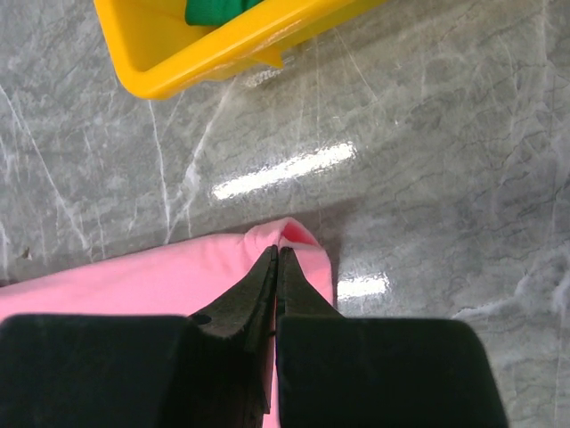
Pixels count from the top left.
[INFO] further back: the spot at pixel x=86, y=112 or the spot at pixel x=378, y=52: The spot at pixel x=86, y=112
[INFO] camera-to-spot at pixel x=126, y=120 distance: 25 centimeters
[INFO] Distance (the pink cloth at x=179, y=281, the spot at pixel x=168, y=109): 12 centimeters
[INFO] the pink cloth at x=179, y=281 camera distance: 25 centimeters
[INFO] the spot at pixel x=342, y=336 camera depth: 3 centimeters
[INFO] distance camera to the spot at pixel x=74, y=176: 29 centimeters
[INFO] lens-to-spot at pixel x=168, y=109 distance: 24 centimeters
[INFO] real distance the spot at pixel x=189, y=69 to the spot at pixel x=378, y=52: 9 centimeters
